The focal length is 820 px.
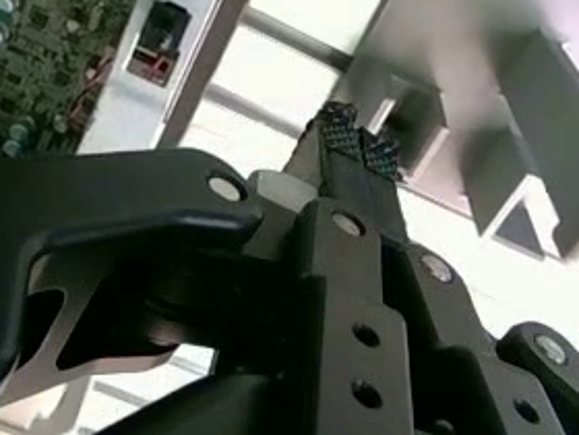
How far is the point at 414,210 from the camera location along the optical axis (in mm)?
408

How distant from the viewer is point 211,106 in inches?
14.97

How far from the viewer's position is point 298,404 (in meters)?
0.08

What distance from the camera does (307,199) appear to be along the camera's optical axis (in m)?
0.14

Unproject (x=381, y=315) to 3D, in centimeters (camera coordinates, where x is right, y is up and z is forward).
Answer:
(1.1, -1.2, 10.0)

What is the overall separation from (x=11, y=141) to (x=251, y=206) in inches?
10.83

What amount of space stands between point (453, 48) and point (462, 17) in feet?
0.05

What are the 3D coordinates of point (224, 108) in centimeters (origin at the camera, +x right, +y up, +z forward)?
(-3.0, 5.0, 38.1)

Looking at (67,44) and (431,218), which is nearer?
(67,44)

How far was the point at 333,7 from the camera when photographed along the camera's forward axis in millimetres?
354

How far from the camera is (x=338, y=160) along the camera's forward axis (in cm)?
15.2

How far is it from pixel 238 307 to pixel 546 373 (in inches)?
1.68

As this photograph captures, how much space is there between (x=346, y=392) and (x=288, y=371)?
1.0cm

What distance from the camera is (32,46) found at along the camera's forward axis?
1.134ft

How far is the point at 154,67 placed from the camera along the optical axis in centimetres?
19.1

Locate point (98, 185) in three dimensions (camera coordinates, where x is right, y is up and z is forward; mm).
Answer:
(-24, 4, 101)

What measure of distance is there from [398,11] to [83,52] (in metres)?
0.13

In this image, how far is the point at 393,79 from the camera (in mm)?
355

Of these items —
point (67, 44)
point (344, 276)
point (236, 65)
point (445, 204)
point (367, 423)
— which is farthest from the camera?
point (445, 204)

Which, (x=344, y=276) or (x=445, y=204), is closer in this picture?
(x=344, y=276)

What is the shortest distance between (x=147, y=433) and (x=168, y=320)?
0.03m

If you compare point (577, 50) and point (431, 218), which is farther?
point (431, 218)

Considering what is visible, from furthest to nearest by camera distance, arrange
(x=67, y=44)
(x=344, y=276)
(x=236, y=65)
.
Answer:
(x=236, y=65) > (x=67, y=44) > (x=344, y=276)
